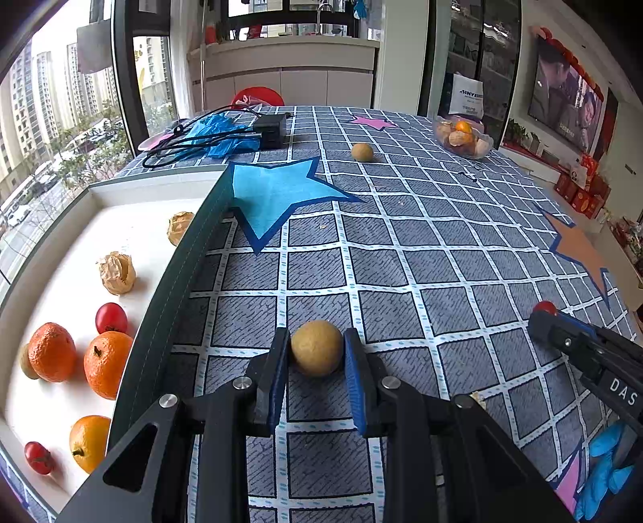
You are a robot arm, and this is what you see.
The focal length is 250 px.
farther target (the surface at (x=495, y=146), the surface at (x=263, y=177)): The surface at (x=495, y=146).
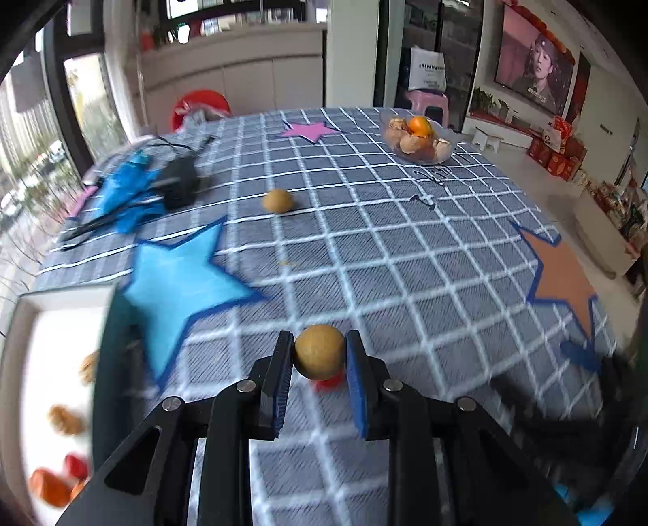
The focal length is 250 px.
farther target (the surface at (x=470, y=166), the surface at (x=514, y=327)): The surface at (x=470, y=166).
